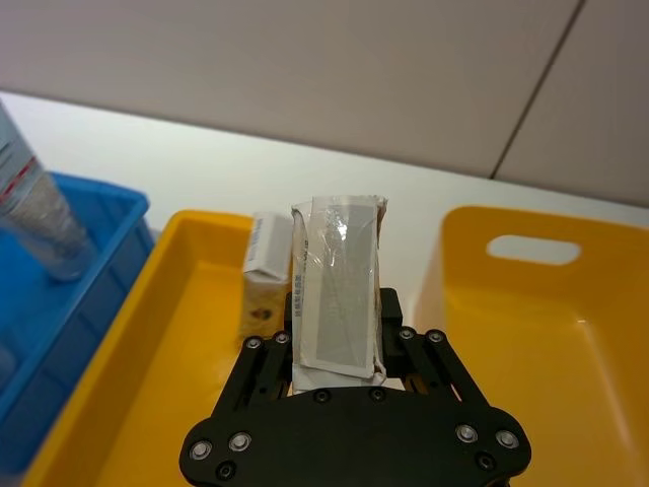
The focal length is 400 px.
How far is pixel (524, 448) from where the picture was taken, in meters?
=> 0.105 m
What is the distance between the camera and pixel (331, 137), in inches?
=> 20.8 in
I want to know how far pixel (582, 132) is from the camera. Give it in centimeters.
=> 45.1 cm
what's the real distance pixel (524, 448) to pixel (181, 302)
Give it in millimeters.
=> 338 mm
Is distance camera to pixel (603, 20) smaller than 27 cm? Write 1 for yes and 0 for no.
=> 0
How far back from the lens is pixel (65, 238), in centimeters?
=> 34.6 cm
